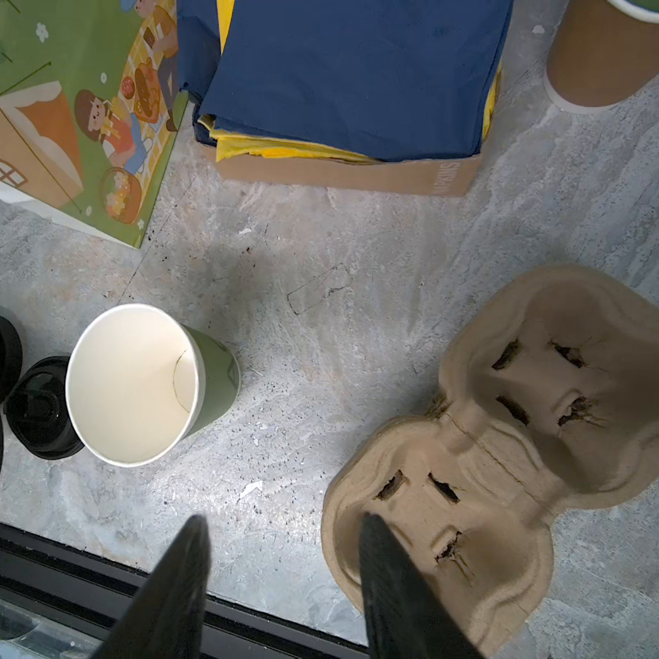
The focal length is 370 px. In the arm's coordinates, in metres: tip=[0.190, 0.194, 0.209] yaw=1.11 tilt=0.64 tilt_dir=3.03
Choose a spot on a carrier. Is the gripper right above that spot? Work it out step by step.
Carrier: pixel (540, 411)
Spot straight below the gripper: (342, 428)
Gap right in the picture ≈ 0.123 m
Gap up in the picture ≈ 0.018 m
Picture right, in the arm's axes = (cos(yaw), sin(yaw)) = (cos(1.11), sin(1.11)) = (0.445, 0.896)
Picture up, in the arm's axes = (-sin(yaw), cos(yaw)) = (-0.896, 0.445)
Move = gap right · picture right + gap up · picture up = 0.123 · (0.445, 0.896) + 0.018 · (-0.896, 0.445) = (0.039, 0.118) m
Goal = tip + move = (0.190, 0.194) + (0.039, 0.118) = (0.229, 0.312) m
Length of the move = √(0.039² + 0.118²) = 0.124 m
Lined up (within 0.02 m)? 0.124 ≥ 0.02, so no
